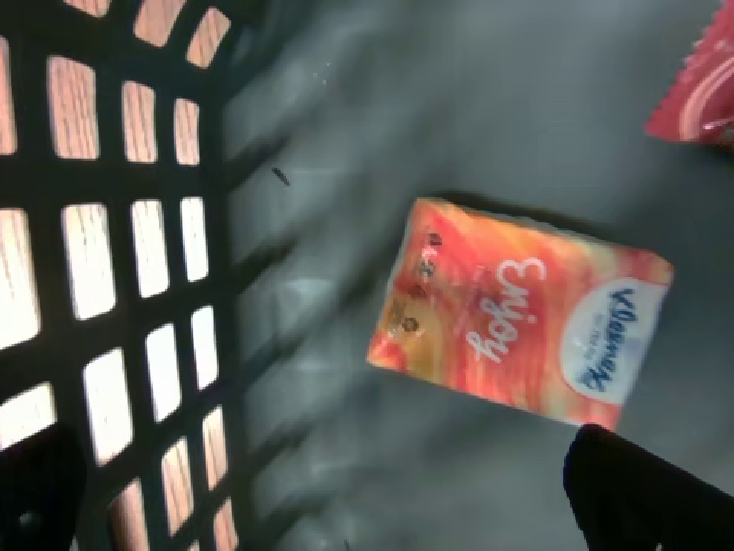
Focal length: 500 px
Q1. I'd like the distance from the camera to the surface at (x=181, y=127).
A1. 13.9 cm

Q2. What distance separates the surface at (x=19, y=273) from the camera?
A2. 8.7 cm

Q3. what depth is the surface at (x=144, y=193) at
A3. 12.4 cm

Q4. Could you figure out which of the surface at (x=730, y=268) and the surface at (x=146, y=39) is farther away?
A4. The surface at (x=730, y=268)

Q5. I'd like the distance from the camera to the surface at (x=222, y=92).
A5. 15.6 cm

